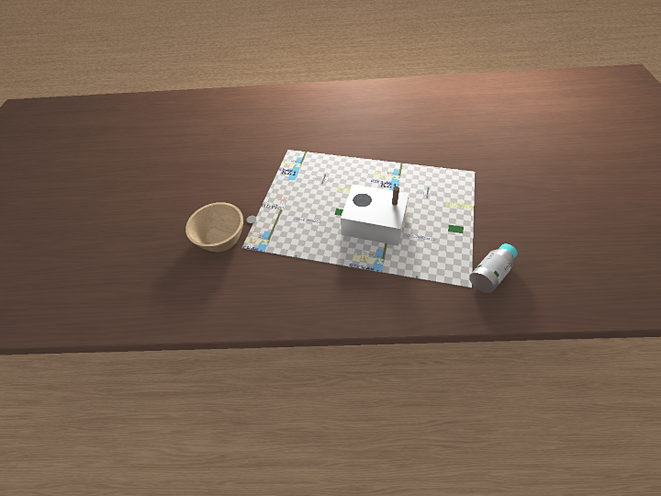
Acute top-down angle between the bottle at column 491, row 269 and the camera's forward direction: 49 deg
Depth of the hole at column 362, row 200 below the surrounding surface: 2 centimeters
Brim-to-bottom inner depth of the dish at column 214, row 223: 4 centimeters
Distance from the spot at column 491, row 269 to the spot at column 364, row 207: 25 centimeters
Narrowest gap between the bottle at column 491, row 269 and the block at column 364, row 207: 14 centimeters
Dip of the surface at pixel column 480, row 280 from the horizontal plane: 90 deg
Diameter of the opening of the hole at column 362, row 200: 4 centimeters
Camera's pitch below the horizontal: 53 deg
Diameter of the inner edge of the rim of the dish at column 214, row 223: 10 centimeters
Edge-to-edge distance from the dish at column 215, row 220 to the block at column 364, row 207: 18 centimeters
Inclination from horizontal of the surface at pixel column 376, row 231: 90 deg
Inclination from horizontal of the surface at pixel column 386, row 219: 0 deg
